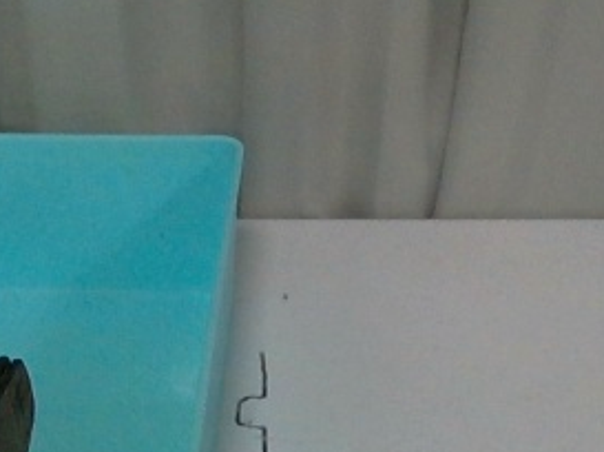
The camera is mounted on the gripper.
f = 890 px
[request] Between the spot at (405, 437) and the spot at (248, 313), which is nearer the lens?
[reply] spot at (405, 437)
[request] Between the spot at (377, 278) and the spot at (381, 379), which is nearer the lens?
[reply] spot at (381, 379)
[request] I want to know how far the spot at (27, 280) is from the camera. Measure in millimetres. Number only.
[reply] 520
